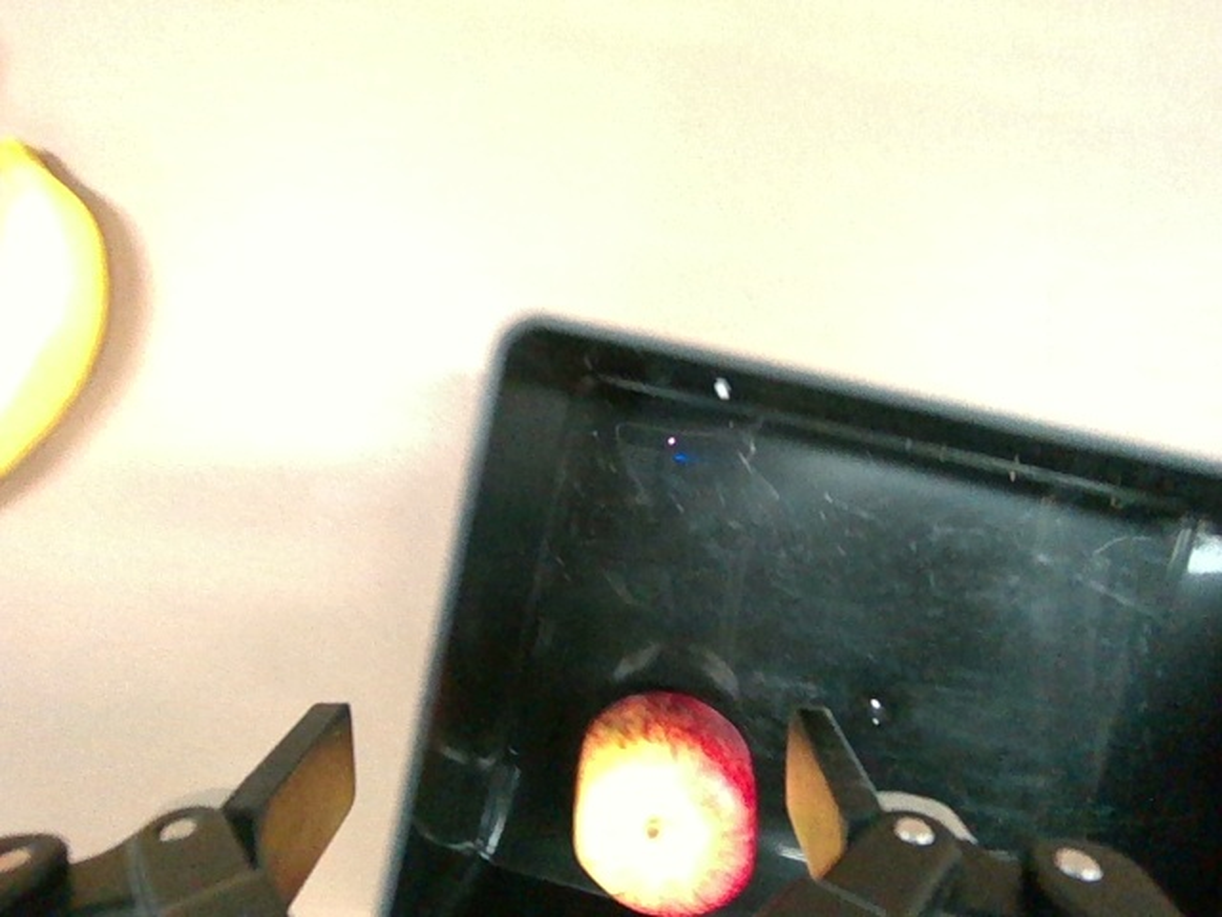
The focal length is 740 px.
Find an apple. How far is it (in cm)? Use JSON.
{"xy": [663, 801], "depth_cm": 24.7}
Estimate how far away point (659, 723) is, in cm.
26.3
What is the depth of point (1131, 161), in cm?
28.3
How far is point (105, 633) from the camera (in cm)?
34.5
